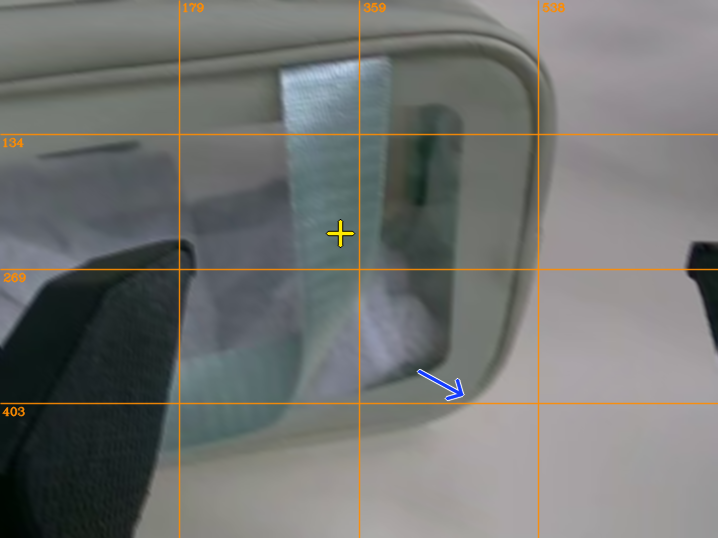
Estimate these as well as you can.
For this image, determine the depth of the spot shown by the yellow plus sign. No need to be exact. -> about 18cm
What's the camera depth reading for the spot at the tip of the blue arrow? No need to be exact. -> about 26cm
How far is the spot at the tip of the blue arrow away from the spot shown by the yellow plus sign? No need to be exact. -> about 10cm
